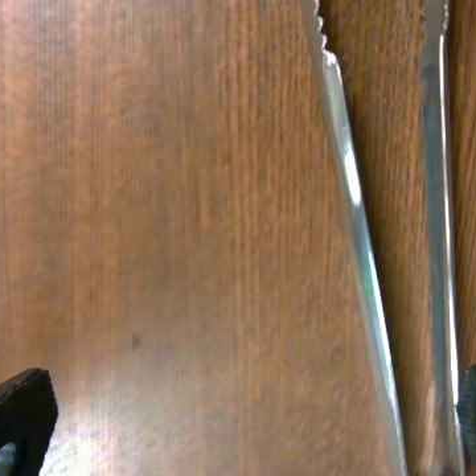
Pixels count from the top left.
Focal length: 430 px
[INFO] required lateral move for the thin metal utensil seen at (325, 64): right
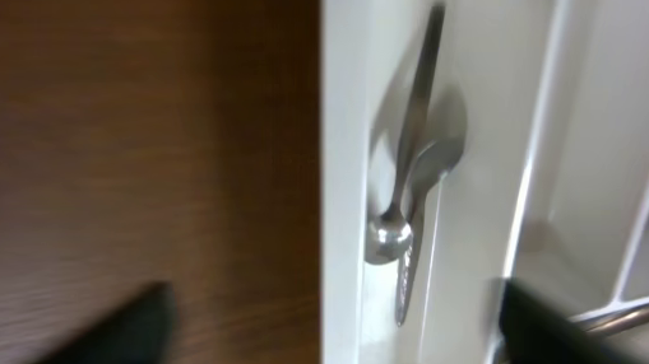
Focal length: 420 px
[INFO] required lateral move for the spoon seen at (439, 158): right
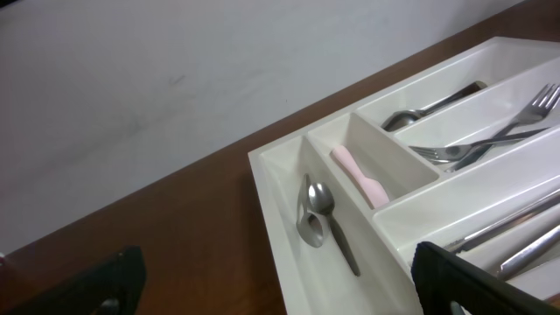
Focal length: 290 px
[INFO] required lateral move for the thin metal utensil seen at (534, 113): right
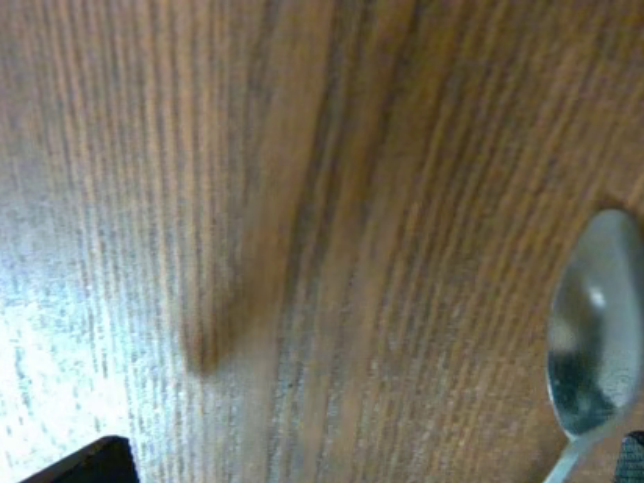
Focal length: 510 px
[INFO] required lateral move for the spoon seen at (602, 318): right
